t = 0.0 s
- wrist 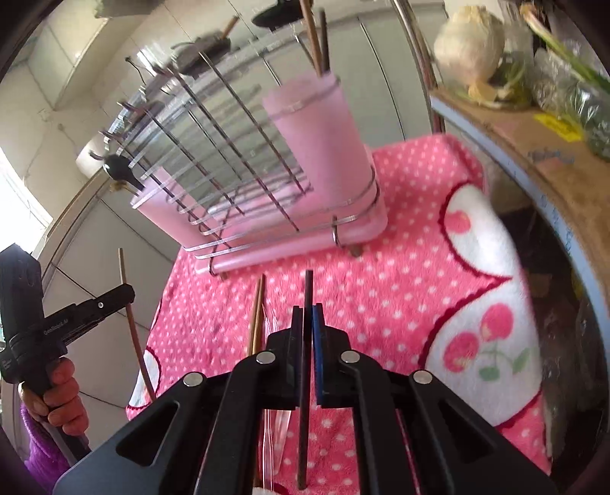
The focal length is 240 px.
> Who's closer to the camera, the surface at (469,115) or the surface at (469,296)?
The surface at (469,296)
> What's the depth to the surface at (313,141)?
Approx. 16 centimetres
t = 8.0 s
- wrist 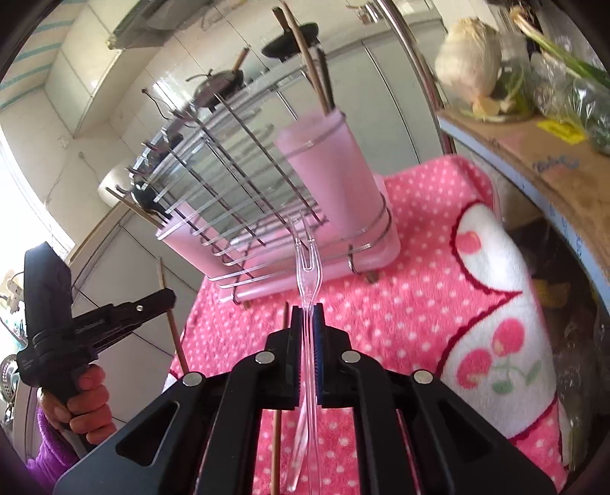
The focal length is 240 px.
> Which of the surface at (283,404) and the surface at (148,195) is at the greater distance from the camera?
The surface at (148,195)
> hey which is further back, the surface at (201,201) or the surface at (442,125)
The surface at (201,201)
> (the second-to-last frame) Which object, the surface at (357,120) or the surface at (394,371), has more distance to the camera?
The surface at (357,120)
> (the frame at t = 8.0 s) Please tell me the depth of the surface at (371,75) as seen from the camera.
Approx. 69 centimetres
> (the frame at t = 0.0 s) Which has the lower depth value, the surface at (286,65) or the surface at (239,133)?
The surface at (286,65)
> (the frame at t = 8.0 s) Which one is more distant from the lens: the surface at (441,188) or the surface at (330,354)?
The surface at (441,188)
